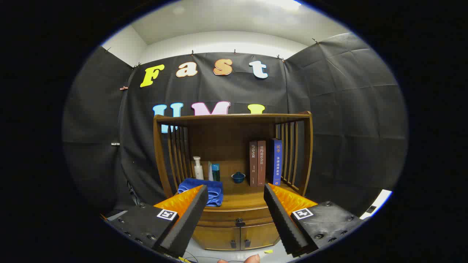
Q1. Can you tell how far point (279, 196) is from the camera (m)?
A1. About 0.109 metres

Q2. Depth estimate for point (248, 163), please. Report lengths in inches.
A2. About 27.9 inches

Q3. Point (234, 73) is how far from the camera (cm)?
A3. About 103.8 centimetres

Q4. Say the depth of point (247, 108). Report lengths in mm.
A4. About 1055 millimetres

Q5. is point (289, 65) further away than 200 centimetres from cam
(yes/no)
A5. No

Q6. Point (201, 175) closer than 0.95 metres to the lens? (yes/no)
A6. Yes

